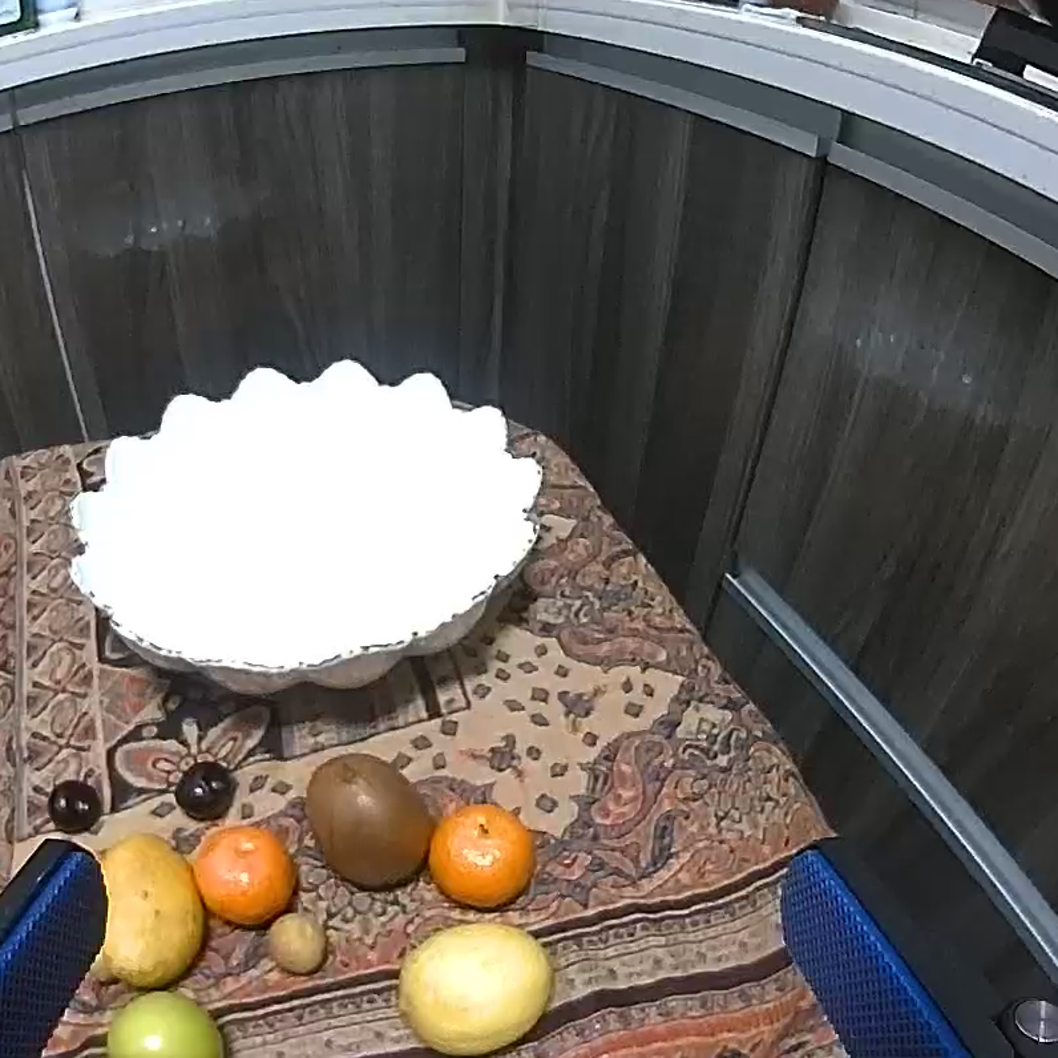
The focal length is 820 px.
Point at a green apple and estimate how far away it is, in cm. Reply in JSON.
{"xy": [161, 1036], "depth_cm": 27.4}
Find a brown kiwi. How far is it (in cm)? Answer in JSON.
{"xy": [375, 826], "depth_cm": 33.9}
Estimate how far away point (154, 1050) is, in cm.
27.1
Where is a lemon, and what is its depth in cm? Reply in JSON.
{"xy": [471, 981], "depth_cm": 29.2}
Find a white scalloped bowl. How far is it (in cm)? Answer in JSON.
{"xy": [315, 532], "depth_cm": 54.1}
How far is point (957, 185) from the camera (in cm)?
31.9
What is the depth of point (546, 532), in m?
0.55
